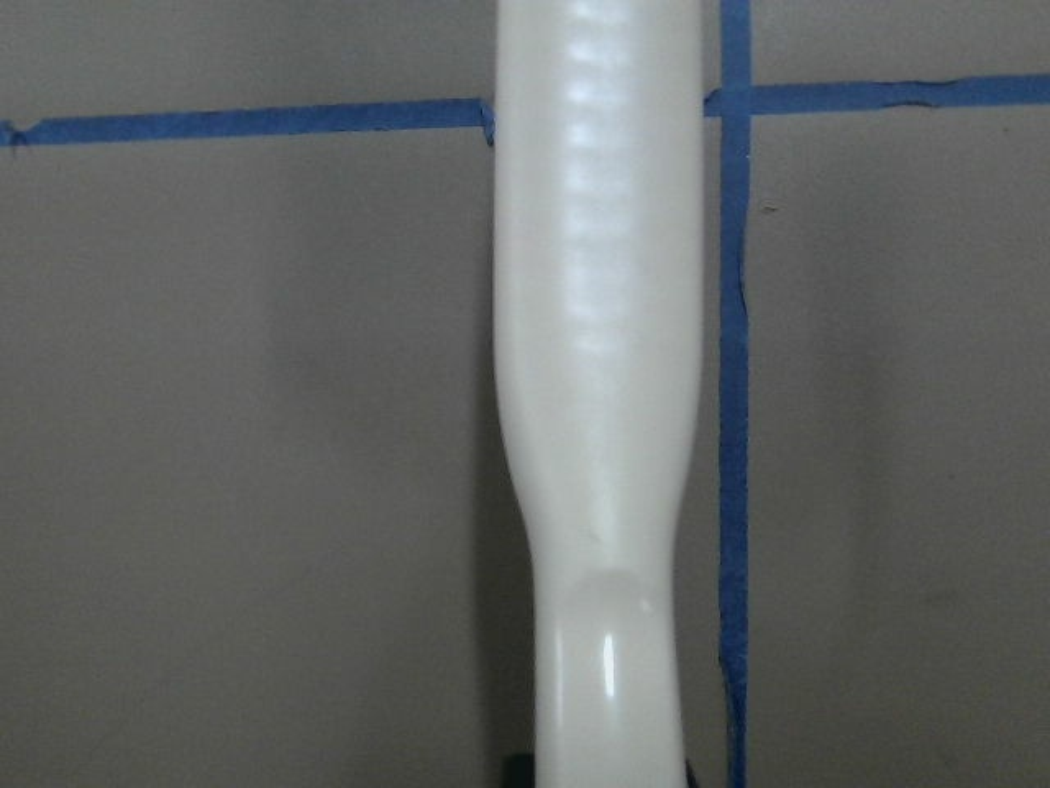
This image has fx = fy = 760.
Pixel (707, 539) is 0.0 centimeters above the table.
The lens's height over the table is 27.2 centimeters.
